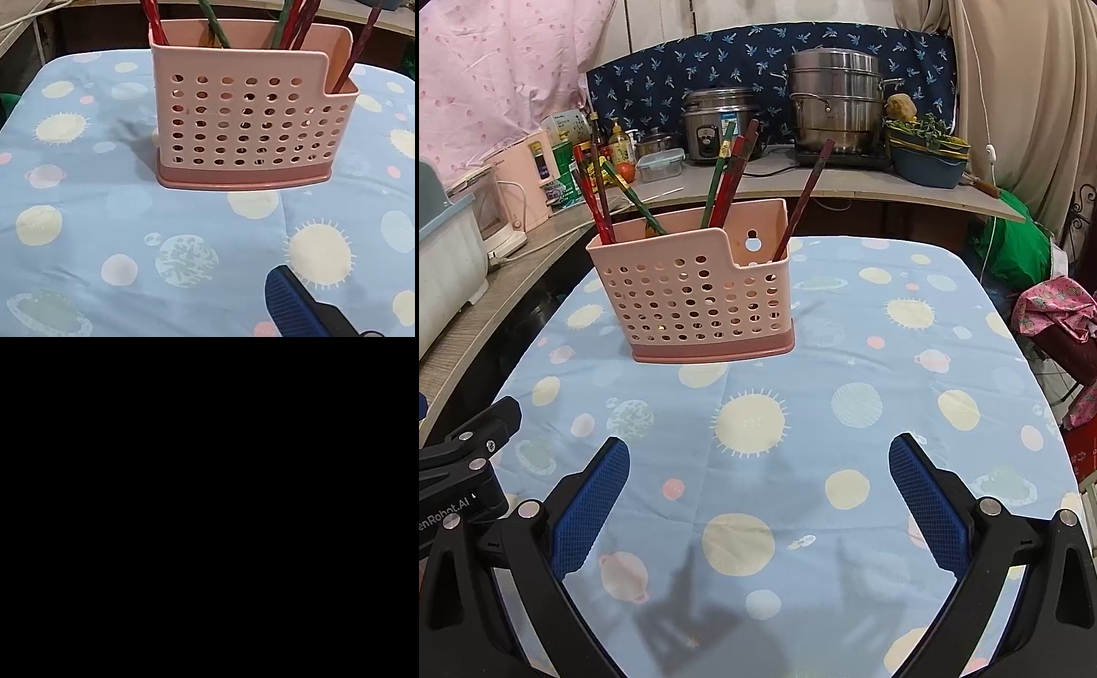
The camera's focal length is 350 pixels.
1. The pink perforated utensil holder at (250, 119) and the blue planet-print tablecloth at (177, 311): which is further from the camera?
the pink perforated utensil holder
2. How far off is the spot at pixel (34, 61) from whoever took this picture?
around 0.687m
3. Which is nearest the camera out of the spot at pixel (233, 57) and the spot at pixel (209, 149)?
the spot at pixel (233, 57)
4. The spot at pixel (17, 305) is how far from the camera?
around 0.230m
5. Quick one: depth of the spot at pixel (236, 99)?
around 0.270m
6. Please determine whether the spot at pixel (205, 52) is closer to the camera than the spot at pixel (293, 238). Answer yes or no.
yes
